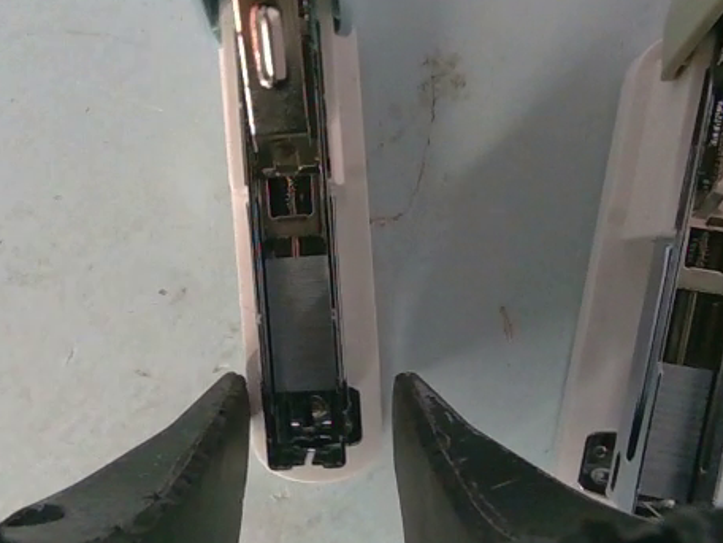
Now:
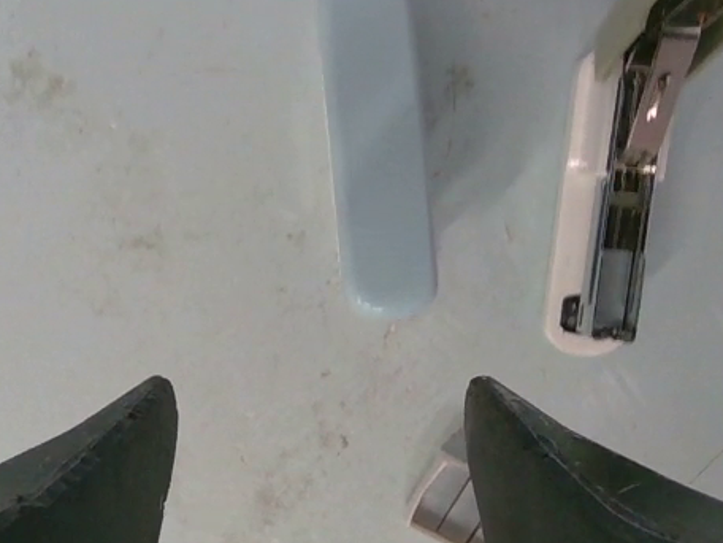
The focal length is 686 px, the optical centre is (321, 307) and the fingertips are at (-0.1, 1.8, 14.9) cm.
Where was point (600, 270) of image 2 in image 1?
[653, 400]
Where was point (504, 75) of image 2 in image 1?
[510, 75]
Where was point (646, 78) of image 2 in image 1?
out of view
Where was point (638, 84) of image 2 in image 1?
out of view
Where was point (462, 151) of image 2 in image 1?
[437, 180]
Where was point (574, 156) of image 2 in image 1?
[620, 206]
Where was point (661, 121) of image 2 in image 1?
out of view
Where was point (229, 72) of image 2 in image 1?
[96, 37]
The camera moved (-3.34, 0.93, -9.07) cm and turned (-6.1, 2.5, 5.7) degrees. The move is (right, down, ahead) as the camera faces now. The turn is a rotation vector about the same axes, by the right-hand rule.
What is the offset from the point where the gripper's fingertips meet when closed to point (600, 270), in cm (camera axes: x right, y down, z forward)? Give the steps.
Same point in image 1: (653, 400)
Lens distortion: small
Corrected for the turn = (653, 400) rotated by (6.1, -2.5, -5.7) degrees = (619, 294)
Parallax in y = 294 - 270 = 24 px
Pixels from centre = 294 - 307 = -13 px
Depth = (focal length × move down - pixels from centre × move ahead) / parallax = (686 × 0.93 - (-13) × (-9.07)) / 24 = (637.98 - 117.91) / 24 = 520.07 / 24 = 21.7 cm
Right of the camera = (x - centre x) × depth / focal length = (600 - 321) × 21.7 / 686 = 8.8 cm
Down from the camera = (y - centre y) × depth / focal length = (270 - 307) × 21.7 / 686 = -1.2 cm
Offset = (right, down, depth) - fingertips = (8.8, -1.2, 21.7) - (-0.1, 1.8, 14.9) = (8.9, -3.0, 6.8) cm
If I closed now, would that point be between the fingertips? no
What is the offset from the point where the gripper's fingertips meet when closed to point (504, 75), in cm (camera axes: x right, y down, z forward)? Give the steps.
Same point in image 1: (510, 75)
Lens distortion: small
Corrected for the turn = (510, 75) rotated by (6.1, -2.5, -5.7) degrees = (457, -24)
Parallax in y = -24 - 75 = -99 px
Pixels from centre = -24 - 307 = -331 px
Depth = (focal length × move down - pixels from centre × move ahead) / parallax = (686 × 0.93 - (-331) × (-9.07)) / (-99) = (637.98 - 3002.17) / (-99) = -2364.19 / (-99) = 23.9 cm
Right of the camera = (x - centre x) × depth / focal length = (504 - 321) × 23.9 / 686 = 6.4 cm
Down from the camera = (y - centre y) × depth / focal length = (75 - 307) × 23.9 / 686 = -8.1 cm
Offset = (right, down, depth) - fingertips = (6.4, -8.1, 23.9) - (-0.1, 1.8, 14.9) = (6.5, -9.9, 9.0) cm
If I closed now, would that point be between the fingertips? no
